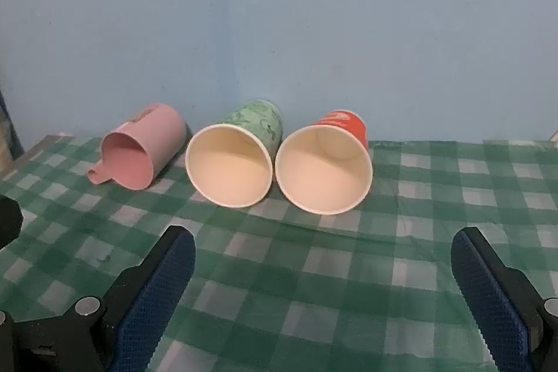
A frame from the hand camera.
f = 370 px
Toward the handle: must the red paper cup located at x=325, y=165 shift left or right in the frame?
Left.

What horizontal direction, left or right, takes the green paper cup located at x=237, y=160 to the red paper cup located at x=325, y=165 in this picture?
Right.

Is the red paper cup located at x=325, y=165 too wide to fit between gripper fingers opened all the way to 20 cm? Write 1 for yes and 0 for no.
0

